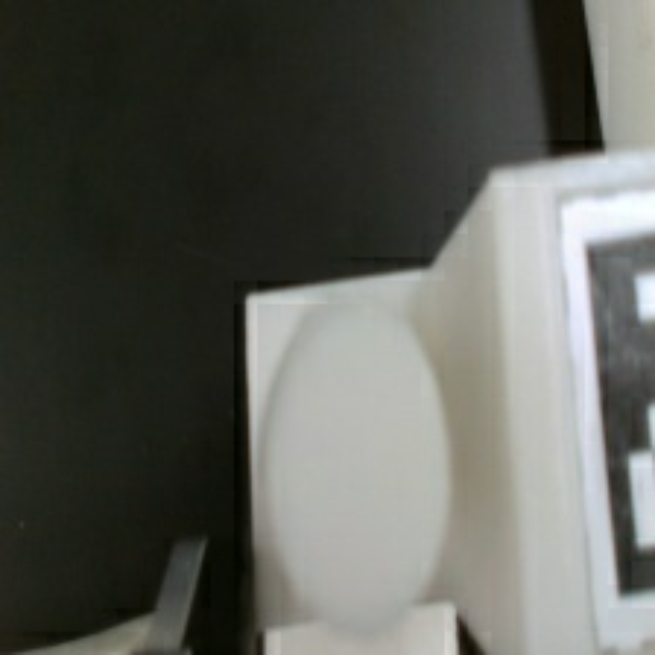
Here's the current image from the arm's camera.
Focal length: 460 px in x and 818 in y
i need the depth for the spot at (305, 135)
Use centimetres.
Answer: 15.1 cm
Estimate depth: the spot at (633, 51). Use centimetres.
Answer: 13.6 cm
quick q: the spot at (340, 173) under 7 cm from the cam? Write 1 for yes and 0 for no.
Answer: 0
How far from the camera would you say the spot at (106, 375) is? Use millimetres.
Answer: 144 mm
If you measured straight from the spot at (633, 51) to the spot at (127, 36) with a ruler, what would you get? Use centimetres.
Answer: 15.8 cm
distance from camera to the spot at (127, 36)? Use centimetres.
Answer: 15.3 cm
